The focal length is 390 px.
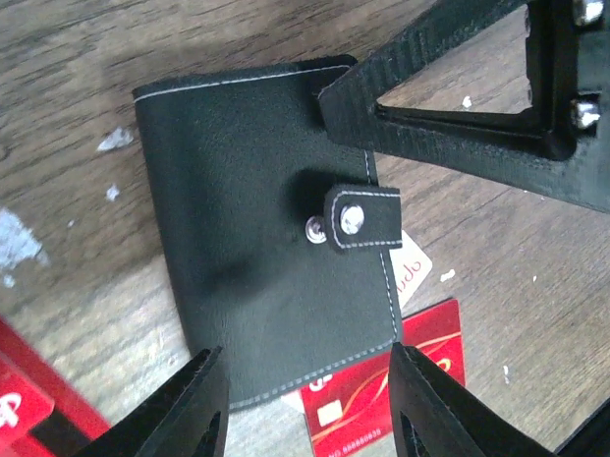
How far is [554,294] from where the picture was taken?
21.4 centimetres

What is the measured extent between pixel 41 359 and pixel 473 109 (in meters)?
0.19

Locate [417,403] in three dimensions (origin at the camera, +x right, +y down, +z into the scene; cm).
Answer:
(2.2, 3.4, 7.4)

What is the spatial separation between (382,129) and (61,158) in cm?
9.4

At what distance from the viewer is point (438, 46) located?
89 millimetres

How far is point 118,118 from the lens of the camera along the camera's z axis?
0.12 m

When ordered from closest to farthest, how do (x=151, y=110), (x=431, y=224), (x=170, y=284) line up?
(x=151, y=110), (x=170, y=284), (x=431, y=224)

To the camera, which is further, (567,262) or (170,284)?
(567,262)

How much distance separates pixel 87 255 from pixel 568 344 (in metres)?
0.26

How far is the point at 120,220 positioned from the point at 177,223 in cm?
2.4

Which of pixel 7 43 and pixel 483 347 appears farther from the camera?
pixel 483 347

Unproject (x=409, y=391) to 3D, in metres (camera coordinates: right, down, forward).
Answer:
(0.022, 0.034, 0.079)

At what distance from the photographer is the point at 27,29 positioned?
0.11 metres

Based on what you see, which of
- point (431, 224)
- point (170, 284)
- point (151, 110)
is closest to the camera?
point (151, 110)

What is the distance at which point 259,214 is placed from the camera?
4.65 inches

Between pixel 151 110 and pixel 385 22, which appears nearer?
pixel 151 110

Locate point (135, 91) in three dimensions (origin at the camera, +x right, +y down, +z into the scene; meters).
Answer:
(-0.046, -0.037, 0.105)

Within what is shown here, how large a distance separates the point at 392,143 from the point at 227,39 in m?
0.07

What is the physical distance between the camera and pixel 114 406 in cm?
13.1

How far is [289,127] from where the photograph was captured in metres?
0.12

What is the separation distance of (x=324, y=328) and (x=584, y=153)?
0.09m

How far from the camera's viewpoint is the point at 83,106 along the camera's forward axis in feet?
0.37

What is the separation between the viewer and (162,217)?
114 mm
